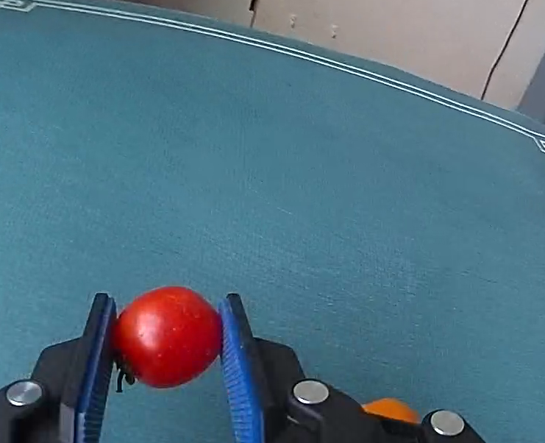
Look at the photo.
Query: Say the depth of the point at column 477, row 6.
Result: 1318 mm
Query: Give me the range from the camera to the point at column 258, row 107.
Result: 322 mm
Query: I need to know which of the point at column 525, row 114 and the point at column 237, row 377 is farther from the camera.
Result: The point at column 525, row 114
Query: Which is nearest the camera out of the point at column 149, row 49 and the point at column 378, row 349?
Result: The point at column 378, row 349
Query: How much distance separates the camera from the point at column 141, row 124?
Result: 264 mm
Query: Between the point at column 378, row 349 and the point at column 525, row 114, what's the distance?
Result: 1702 mm
